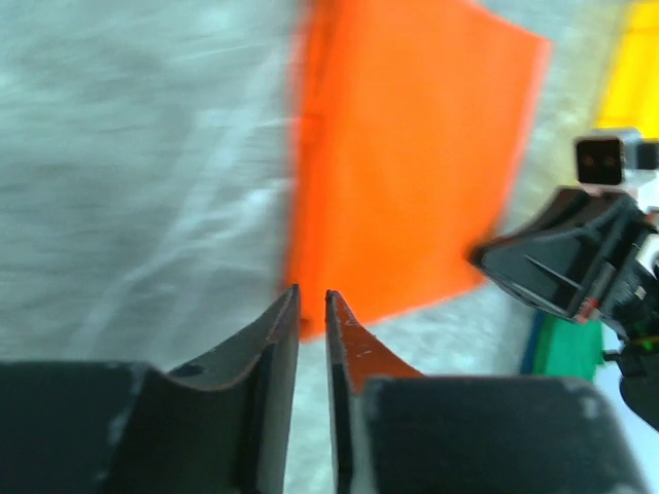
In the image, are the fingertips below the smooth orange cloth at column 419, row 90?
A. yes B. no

A

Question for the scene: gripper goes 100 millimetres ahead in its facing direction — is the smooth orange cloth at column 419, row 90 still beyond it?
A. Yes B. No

A

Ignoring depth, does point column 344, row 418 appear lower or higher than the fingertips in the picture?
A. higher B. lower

B

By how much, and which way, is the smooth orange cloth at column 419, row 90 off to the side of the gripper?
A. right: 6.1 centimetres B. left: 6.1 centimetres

A

